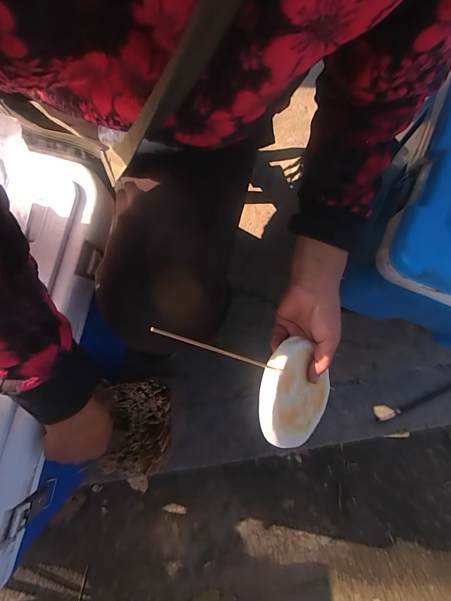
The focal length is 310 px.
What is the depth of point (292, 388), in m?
0.335
